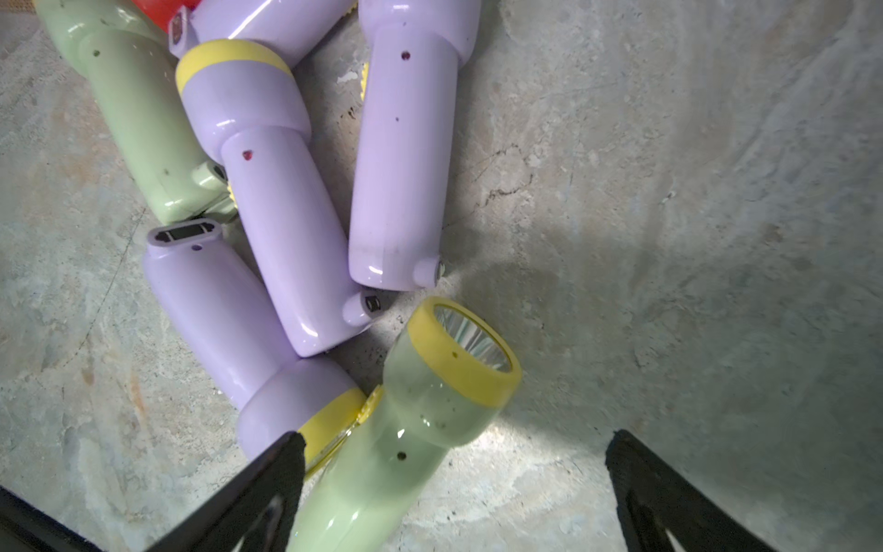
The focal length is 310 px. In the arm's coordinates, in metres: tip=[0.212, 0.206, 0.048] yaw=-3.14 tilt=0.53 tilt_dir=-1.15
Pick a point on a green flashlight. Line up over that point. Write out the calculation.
Green flashlight: at (452, 370)
Spot straight below the gripper: (453, 445)
Gap right in the picture ≈ 0.000 m
Gap up in the picture ≈ 0.023 m
Picture right, in the arm's axes = (cos(yaw), sin(yaw)) = (cos(-3.14), sin(-3.14)) = (-1.000, -0.002)
Picture up, in the arm's axes = (-sin(yaw), cos(yaw)) = (0.002, -1.000)
Move = gap right * picture right + gap up * picture up = 0.000 * (-1.000, -0.002) + 0.023 * (0.002, -1.000) = (0.000, -0.023) m
New position = tip + move = (0.212, 0.206) + (0.000, -0.023) = (0.212, 0.183) m
Distance to move = sqrt(0.000^2 + (-0.023)^2) = 0.023 m
Lined up already (within 0.02 m)? 0.023 >= 0.02, so no
